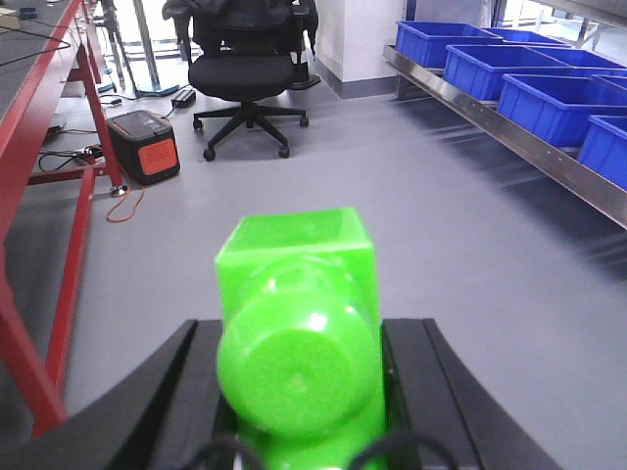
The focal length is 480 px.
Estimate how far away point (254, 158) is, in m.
2.42
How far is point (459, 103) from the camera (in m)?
2.18
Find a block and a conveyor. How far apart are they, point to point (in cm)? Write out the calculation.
Block: at (294, 275), depth: about 9.1 cm
Conveyor: at (34, 88), depth: about 113.0 cm
Gap across the image: about 68.7 cm
Depth gap = 113.0 - 9.1 = 103.9 cm
Distance = sqrt(gap across the image^2 + depth gap^2) = sqrt(68.7^2 + 103.9^2) = 124.6 cm
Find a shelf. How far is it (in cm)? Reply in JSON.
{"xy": [490, 131], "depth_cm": 200.0}
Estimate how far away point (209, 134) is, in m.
2.64
